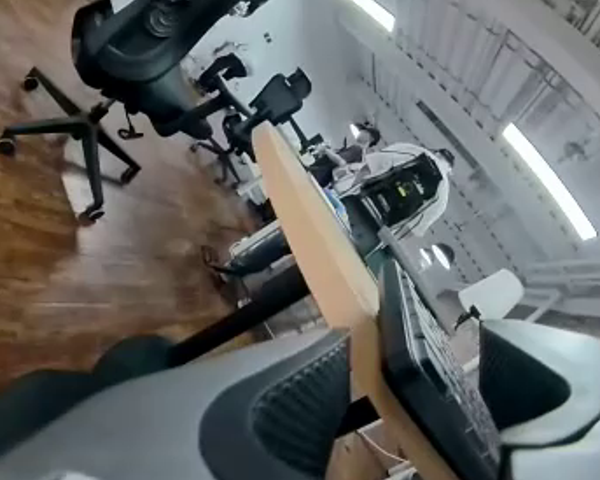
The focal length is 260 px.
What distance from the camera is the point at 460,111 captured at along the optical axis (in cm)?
289.5

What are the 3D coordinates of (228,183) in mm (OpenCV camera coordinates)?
(-717, -552, 2536)

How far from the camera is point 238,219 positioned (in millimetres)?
2232

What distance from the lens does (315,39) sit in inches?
151.27

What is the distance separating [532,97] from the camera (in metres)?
1.741

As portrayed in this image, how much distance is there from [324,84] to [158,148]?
4422mm

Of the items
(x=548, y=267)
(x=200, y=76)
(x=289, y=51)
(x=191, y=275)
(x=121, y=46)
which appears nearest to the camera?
(x=121, y=46)

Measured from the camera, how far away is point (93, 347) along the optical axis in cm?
64.3

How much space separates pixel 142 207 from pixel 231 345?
798mm

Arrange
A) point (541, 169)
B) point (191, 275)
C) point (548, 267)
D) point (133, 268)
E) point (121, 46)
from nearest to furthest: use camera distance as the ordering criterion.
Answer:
1. point (121, 46)
2. point (133, 268)
3. point (191, 275)
4. point (541, 169)
5. point (548, 267)

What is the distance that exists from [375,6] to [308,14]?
1773 mm

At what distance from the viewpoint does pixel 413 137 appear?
4393mm

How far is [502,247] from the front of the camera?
3.930 m

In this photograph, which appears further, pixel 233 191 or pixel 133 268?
pixel 233 191

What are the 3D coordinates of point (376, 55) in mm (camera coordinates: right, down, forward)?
(1181, -2879, 3395)

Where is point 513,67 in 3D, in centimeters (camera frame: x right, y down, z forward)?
(204.2, -160.1, 171.6)

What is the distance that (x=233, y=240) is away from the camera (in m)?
1.911

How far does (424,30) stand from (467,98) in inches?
41.85

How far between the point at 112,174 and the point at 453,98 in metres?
3.863

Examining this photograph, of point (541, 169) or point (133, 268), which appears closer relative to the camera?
point (133, 268)

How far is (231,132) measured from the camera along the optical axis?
2.102 m

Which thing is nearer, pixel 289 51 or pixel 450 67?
pixel 450 67

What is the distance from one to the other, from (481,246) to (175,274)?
16.663 ft
